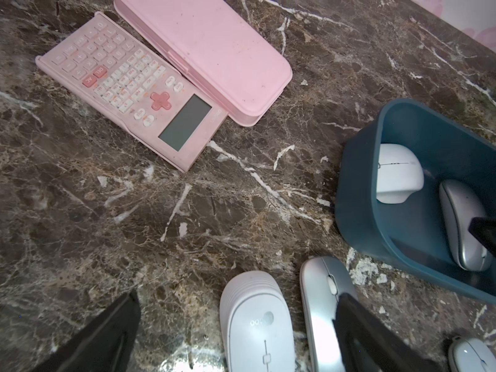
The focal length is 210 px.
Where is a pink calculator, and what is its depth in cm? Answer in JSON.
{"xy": [100, 62], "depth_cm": 19.7}
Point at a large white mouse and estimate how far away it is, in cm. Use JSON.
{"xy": [470, 354], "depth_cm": 22.4}
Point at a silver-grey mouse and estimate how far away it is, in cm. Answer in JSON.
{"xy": [462, 207], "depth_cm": 26.0}
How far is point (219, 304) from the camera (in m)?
0.190
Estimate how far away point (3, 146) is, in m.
0.175
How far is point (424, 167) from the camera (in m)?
0.287
